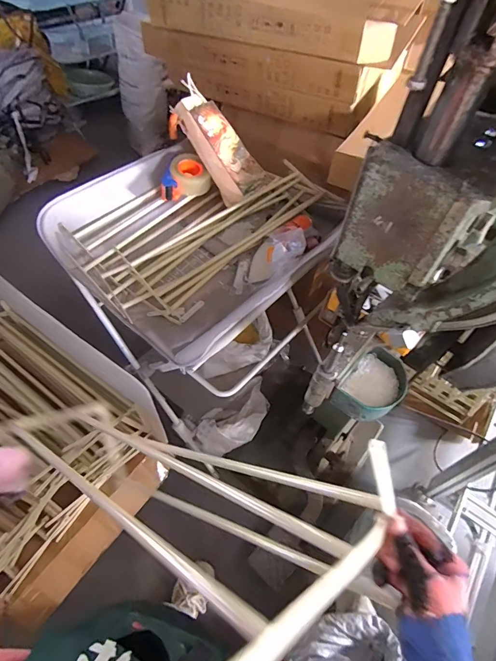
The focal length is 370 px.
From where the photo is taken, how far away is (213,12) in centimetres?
126.9

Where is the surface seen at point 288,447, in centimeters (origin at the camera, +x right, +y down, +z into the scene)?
(16.8, 48.3, 152.0)

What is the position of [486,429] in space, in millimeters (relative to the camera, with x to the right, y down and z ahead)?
(1180, 490, 1827)

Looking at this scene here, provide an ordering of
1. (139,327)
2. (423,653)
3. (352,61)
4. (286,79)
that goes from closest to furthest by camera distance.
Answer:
(423,653) → (139,327) → (352,61) → (286,79)

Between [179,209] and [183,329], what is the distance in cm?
45.5

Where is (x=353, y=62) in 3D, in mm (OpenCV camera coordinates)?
(355, -898, 1240)

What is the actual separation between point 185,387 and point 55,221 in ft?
2.530

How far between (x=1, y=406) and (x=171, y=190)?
1.113 metres

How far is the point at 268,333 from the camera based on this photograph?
1505 mm

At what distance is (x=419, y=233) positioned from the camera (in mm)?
339

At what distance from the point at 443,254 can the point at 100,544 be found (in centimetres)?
136.3

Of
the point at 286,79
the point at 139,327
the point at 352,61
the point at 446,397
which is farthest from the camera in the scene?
the point at 446,397

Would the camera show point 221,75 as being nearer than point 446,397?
Yes

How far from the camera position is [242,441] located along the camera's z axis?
1378 mm

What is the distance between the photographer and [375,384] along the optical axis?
0.772 meters

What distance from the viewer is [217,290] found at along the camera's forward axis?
3.481 feet

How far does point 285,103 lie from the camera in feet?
4.747

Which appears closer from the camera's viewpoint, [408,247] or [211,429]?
[408,247]

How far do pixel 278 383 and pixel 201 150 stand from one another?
1.039 m

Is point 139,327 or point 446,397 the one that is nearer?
point 139,327

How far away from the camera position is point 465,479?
133.0cm

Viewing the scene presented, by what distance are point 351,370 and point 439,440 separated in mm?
1376

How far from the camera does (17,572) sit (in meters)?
1.058
